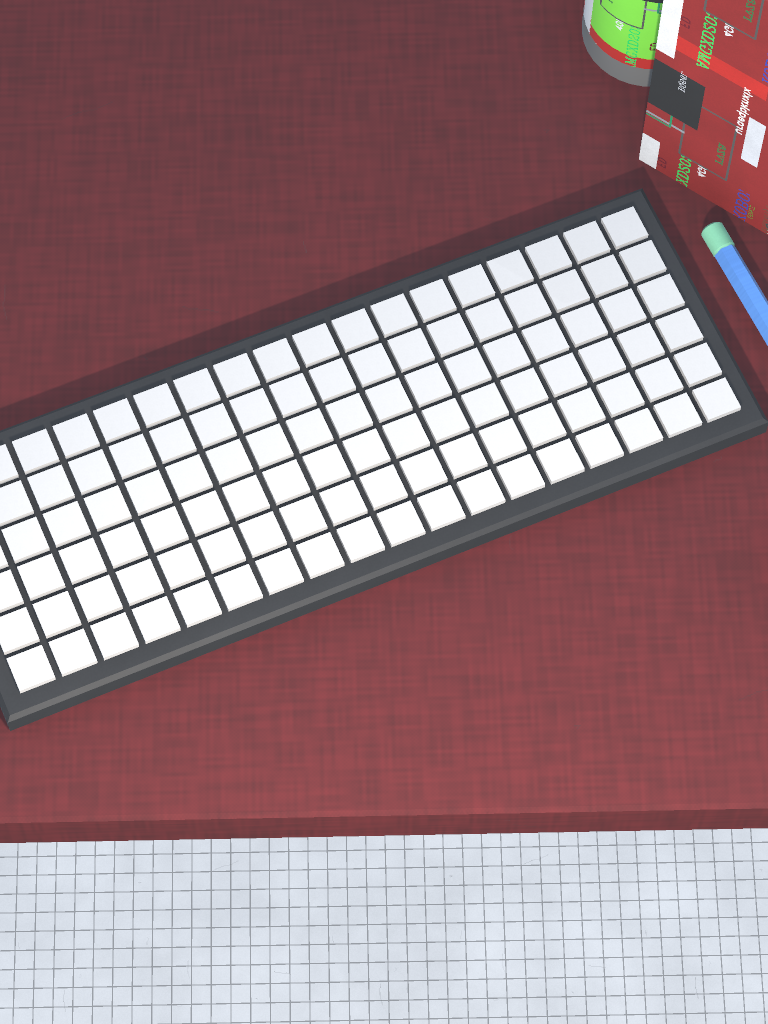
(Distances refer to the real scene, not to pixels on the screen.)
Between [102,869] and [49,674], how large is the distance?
69.9cm

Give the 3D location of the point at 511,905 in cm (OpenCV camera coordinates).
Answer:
(8.2, 25.2, 197.3)

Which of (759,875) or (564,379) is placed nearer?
(564,379)

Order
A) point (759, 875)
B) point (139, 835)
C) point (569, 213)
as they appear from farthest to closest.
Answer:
point (759, 875) → point (569, 213) → point (139, 835)

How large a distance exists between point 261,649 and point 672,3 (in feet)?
1.072

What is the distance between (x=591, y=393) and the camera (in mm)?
1359

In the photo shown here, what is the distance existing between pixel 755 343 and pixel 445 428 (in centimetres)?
15.1

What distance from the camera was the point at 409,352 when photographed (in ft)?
4.486

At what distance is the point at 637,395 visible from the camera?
1.359 m

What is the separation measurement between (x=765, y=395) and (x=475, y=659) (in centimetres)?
18.3

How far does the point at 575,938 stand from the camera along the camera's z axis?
1.964 metres

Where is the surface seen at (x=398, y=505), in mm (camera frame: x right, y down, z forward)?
(6, -3, 1336)

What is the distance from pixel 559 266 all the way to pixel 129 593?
24.7 cm

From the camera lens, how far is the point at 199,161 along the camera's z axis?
1.428 m

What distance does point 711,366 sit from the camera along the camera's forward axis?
1.365m

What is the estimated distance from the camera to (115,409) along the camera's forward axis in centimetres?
135.5

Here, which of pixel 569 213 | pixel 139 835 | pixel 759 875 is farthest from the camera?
pixel 759 875

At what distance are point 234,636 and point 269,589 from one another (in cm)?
2.5

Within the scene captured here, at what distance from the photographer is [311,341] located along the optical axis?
136.9 cm

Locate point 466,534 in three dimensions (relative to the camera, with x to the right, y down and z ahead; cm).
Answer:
(3.6, 1.0, 133.4)

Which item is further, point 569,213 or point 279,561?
point 569,213

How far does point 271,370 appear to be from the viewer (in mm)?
1363
